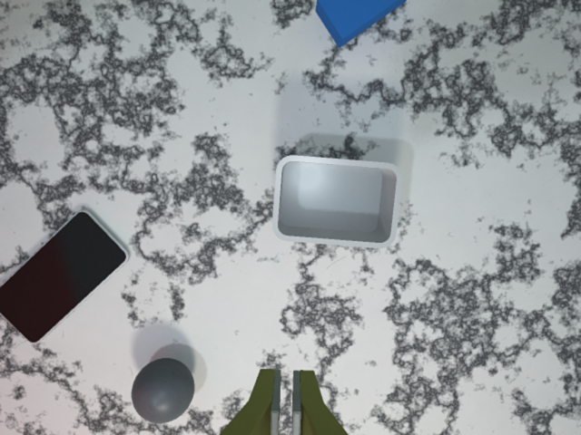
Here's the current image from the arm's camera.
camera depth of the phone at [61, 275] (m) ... 0.473
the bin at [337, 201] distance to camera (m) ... 0.464
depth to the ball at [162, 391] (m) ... 0.431
